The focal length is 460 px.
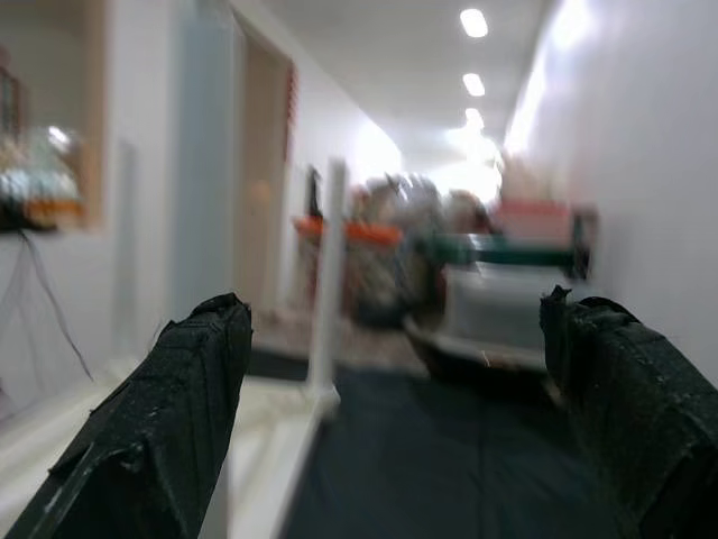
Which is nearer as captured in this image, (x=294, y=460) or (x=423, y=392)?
(x=294, y=460)

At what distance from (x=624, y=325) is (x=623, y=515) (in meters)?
0.03

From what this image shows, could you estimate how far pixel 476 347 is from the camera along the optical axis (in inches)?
33.81

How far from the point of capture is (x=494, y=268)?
2.986 feet

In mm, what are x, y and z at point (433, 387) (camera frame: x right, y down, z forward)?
(145, 252, 922)

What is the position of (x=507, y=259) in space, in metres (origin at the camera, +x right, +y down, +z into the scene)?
(0.288, -0.006, 0.901)

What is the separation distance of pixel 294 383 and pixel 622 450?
0.84 m

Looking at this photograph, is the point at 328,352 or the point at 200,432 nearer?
the point at 200,432

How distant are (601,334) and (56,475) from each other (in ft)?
0.28

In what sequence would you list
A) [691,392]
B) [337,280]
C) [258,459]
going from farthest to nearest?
[337,280]
[258,459]
[691,392]

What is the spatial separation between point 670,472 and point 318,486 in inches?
22.02

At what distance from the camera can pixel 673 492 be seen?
0.206 feet

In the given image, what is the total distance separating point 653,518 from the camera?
0.07 metres

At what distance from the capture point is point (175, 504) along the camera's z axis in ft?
0.21

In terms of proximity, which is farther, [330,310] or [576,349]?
[330,310]

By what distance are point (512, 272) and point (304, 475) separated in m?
0.55

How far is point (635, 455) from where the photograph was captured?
0.07 metres

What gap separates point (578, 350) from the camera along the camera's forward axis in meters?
0.09

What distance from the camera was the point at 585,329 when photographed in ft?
0.28

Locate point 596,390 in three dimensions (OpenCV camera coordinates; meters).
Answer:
(0.042, 0.023, 0.082)

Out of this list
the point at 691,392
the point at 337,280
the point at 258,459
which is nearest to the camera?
the point at 691,392

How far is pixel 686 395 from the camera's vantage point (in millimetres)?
65
